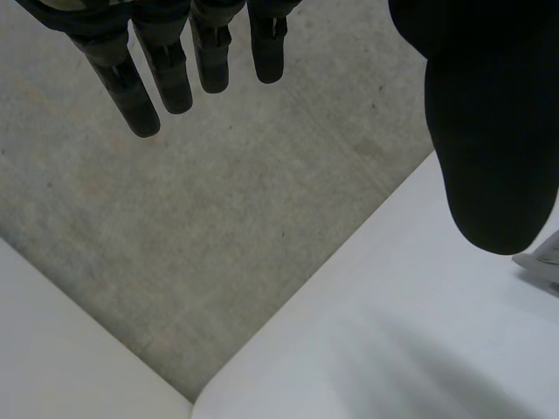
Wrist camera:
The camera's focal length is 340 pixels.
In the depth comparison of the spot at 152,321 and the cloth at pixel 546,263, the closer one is the cloth at pixel 546,263.
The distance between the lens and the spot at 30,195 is 24.1 inches.
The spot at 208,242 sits 25.9 inches from the camera.
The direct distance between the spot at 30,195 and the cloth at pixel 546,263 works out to 29.3 inches.
